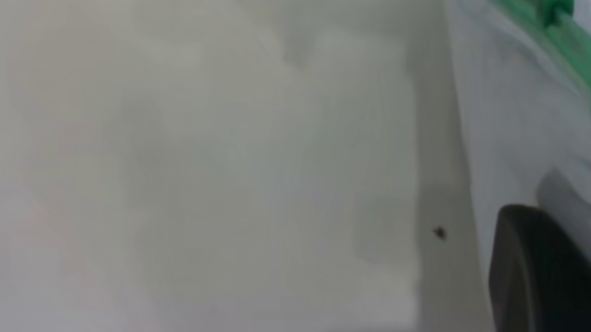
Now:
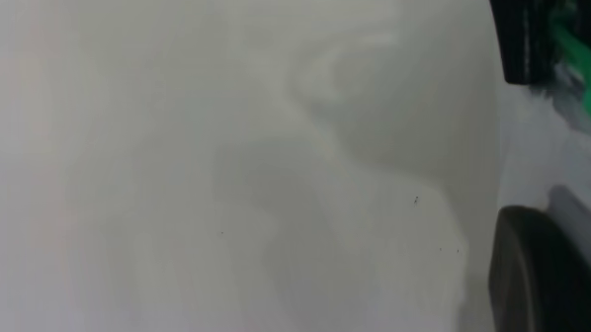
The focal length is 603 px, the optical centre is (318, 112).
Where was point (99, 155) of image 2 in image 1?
out of view
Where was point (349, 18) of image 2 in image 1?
out of view
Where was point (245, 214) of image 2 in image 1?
[120, 82]
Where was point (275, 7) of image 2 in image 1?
out of view
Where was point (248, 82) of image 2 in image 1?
out of view
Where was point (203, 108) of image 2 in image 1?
out of view
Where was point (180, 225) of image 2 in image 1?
[51, 96]
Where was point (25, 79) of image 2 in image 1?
out of view
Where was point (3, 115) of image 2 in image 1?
out of view
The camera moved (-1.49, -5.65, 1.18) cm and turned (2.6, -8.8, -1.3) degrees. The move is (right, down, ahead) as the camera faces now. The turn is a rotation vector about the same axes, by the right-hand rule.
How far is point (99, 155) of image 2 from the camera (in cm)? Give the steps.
Match in image 1: out of view, so can't triangulate
Estimated depth ≈ 35.5 cm
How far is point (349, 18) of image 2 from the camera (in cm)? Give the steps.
Match in image 1: out of view, so can't triangulate
Estimated depth ≈ 35.3 cm
